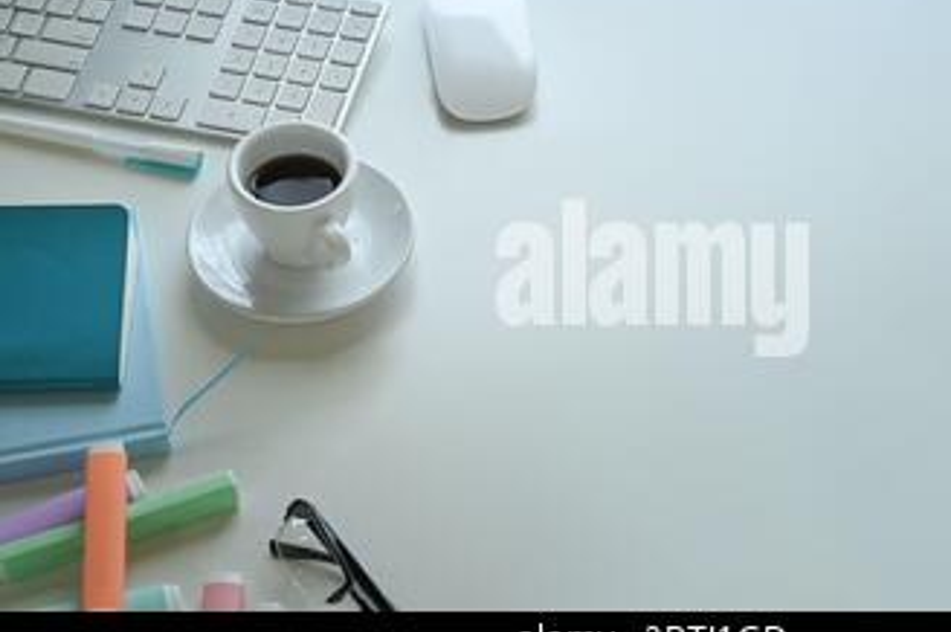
Q1. Tell me if the white coffee cup is wider than 6 in.
(A) No (B) Yes
A1. A

Q2. Who's farther from the camera here, the white computer mouse at <479, 50> or the black eyeglasses?
(A) the black eyeglasses (B) the white computer mouse
A2. B

Q3. To pick up the white saucer, how wide is it across?
(A) 2 in (B) 3 in (C) 5 in
A3. C

Q4. I'd like the distance from the camera to the white coffee cup.
(A) 23 in (B) 43 in
A4. B

